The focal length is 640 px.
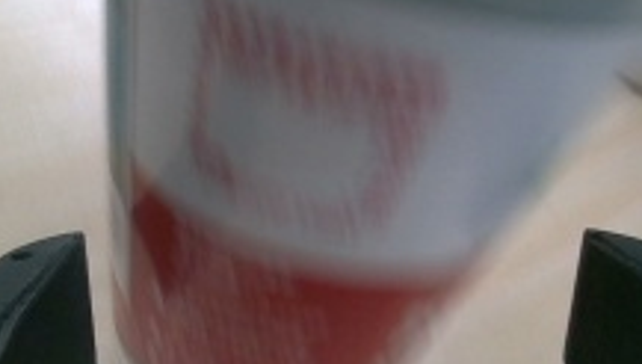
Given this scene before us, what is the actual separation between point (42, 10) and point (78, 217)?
0.339 ft

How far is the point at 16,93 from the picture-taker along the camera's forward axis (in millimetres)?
206

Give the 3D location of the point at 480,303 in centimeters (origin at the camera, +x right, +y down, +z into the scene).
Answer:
(4.6, 3.6, 18.9)

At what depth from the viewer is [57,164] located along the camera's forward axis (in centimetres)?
18.9

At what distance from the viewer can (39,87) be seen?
210 mm

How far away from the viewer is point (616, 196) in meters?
0.24

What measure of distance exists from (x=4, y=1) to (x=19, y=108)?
6.1cm

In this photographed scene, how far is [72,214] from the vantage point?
178 millimetres

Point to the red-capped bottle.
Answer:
[306, 170]

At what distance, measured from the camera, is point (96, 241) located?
0.570 feet

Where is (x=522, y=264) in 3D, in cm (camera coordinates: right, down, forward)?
(6.2, 2.6, 20.3)

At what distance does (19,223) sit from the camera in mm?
172

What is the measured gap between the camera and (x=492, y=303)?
189mm
